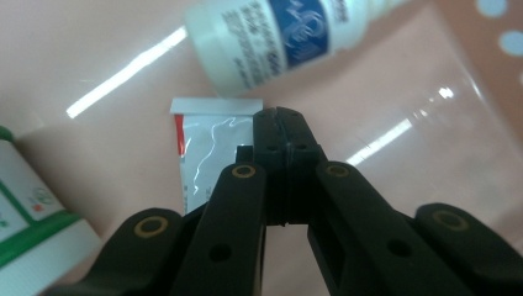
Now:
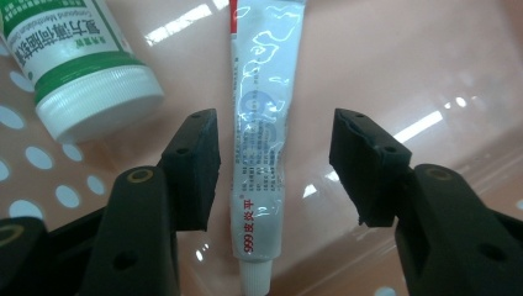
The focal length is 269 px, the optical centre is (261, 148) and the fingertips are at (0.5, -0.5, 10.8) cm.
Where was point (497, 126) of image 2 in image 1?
[494, 209]
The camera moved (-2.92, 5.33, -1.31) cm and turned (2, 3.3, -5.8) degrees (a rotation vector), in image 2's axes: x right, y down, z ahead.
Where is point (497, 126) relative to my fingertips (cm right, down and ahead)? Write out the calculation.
Same point in image 1: (494, 209)
Lens distortion: small
Without the rotation = (494, 209) rotated by (-2, -3.3, 5.8) degrees = (463, 238)
Parallax in y = 238 - 126 = 112 px
Pixels from centre = 238 - 148 = 90 px
Depth = (focal length * move down - pixels from centre * move ahead) / parallax = (269 * 5.33 - 90 * (-1.31)) / 112 = (1433.77 - (-117.9)) / 112 = 1551.67 / 112 = 13.9 cm
Right of the camera ~ 12.4 cm
Down from the camera ~ -1.1 cm
From the fingertips = (right, down, depth) - fingertips = (12.4, -1.1, 13.9) - (0.5, -0.5, 10.8) = (11.9, -0.6, 3.1) cm
Would closing now pinch that exact spot? no
